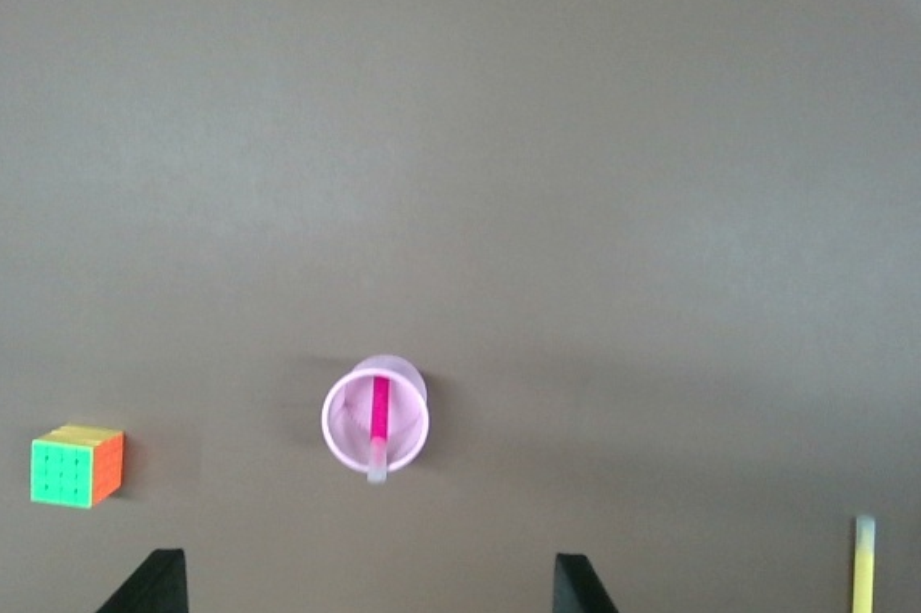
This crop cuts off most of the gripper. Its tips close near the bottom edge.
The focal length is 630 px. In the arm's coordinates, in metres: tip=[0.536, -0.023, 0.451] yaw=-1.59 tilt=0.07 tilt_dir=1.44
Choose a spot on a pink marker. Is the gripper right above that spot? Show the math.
Pink marker: pixel (382, 388)
Going straight down, the gripper lands at: (430, 381)
Offset right in the picture ≈ -0.043 m
Offset up in the picture ≈ 0.000 m
Picture right, in the arm's axes = (cos(yaw), sin(yaw)) = (cos(-1.59), sin(-1.59)) = (-0.019, -1.000)
Picture up, in the arm's axes = (-sin(yaw), cos(yaw)) = (1.000, -0.019)
Move = offset right × picture right + offset up × picture up = -0.043 × (-0.019, -1.000) + 0.000 × (1.000, -0.019) = (0.001, 0.043) m
Goal = tip + move = (0.536, -0.023) + (0.001, 0.043) = (0.537, 0.020) m
Length of the move = √(0.001² + 0.043²) = 0.043 m
Lined up (within 0.02 m)? 0.043 ≥ 0.02, so no
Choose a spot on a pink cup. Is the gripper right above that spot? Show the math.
Pink cup: pixel (408, 433)
Going straight down, the gripper lands at: (430, 381)
Offset right in the picture ≈ -0.020 m
Offset up in the picture ≈ -0.044 m
Picture right, in the arm's axes = (cos(yaw), sin(yaw)) = (cos(-1.59), sin(-1.59)) = (-0.019, -1.000)
Picture up, in the arm's axes = (-sin(yaw), cos(yaw)) = (1.000, -0.019)
Move = offset right × picture right + offset up × picture up = -0.020 × (-0.019, -1.000) + (-0.044) × (1.000, -0.019) = (-0.044, 0.021) m
Goal = tip + move = (0.536, -0.023) + (-0.044, 0.021) = (0.492, -0.002) m
Length of the move = √((-0.044)² + 0.021²) = 0.049 m
Lined up (within 0.02 m)? 0.049 ≥ 0.02, so no
